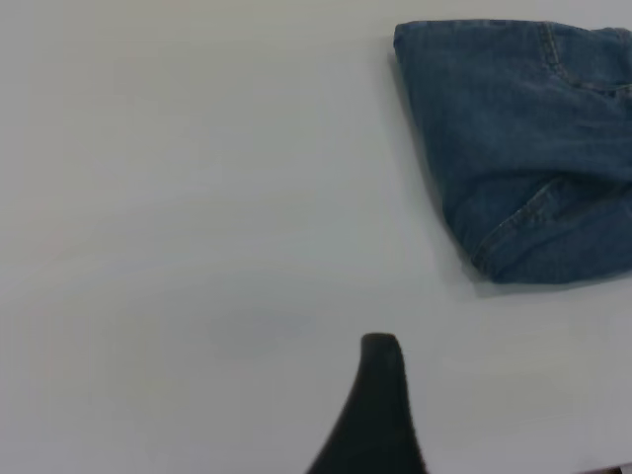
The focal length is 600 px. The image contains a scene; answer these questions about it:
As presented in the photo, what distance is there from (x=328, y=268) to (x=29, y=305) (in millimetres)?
216

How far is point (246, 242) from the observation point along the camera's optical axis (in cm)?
47.0

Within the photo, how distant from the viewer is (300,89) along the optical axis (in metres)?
0.55

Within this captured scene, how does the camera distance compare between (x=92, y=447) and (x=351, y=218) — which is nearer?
(x=92, y=447)

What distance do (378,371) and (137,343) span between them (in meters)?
0.35

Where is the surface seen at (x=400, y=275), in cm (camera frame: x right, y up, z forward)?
(6.0, -2.3, 46.8)

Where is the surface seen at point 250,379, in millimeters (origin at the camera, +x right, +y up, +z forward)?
(-50, -94, 421)

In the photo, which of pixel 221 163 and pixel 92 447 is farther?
pixel 221 163

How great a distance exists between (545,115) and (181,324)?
0.33 m

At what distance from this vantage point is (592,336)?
45.9 centimetres

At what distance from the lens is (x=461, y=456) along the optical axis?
411mm

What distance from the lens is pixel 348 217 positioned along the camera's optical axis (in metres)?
0.49

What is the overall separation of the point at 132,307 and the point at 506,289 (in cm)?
28.1

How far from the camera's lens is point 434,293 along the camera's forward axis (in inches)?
18.23

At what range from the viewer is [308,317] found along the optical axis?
0.45m

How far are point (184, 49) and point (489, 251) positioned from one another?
32.6 cm

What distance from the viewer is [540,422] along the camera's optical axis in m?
0.43

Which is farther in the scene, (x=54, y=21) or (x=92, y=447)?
(x=54, y=21)

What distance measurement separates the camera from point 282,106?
0.53m

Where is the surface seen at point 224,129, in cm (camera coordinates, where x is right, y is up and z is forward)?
(-8.4, 9.8, 51.8)

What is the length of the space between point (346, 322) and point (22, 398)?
22.4 cm
